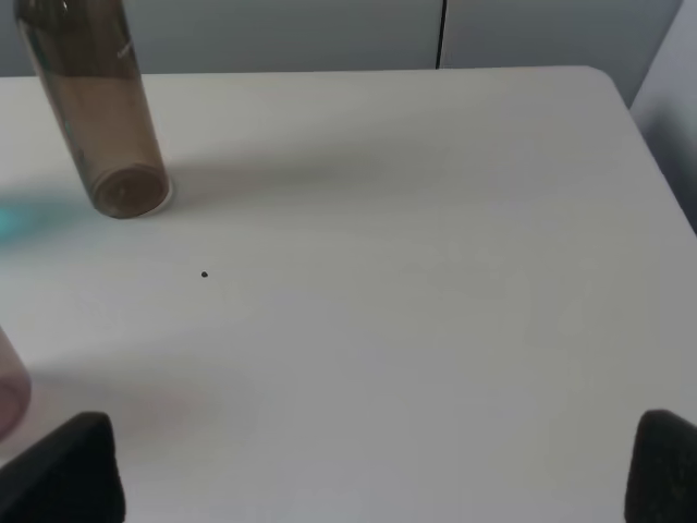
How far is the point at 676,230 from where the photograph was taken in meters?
0.513

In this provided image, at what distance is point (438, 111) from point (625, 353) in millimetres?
278

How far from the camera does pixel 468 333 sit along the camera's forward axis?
44.1 centimetres

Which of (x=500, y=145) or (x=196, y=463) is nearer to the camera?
(x=196, y=463)

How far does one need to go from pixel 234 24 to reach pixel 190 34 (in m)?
0.051

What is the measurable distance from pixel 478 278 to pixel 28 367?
302 mm

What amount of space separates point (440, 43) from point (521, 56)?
3.78 inches

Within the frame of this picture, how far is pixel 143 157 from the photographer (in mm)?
482

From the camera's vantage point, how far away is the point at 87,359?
422mm

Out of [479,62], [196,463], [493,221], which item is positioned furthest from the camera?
[479,62]

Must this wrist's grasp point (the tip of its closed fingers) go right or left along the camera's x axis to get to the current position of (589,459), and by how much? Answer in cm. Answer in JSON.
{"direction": "right", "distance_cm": 13.5}

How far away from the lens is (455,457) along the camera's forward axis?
382mm

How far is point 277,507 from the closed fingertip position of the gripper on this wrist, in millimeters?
265

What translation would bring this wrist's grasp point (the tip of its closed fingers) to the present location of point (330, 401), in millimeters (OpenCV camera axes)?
(-15, 55, 285)

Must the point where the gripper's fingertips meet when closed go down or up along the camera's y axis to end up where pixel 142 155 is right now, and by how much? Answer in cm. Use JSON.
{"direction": "up", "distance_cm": 10.7}

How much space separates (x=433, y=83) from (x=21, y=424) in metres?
0.450

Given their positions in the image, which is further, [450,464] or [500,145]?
[500,145]

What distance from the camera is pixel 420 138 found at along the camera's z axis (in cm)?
57.8

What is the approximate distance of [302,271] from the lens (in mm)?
474

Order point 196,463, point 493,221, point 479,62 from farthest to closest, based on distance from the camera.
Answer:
point 479,62, point 493,221, point 196,463

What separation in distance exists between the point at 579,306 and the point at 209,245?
267 mm

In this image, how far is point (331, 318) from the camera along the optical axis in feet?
1.467

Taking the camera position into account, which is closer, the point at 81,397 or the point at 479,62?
the point at 81,397

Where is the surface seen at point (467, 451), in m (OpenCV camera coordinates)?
(0.067, 0.109, 0.384)

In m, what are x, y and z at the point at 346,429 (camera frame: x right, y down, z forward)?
(-0.002, 0.098, 0.392)

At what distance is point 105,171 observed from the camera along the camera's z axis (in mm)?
473

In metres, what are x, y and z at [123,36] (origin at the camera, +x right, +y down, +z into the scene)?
(-0.143, -0.143, 0.422)
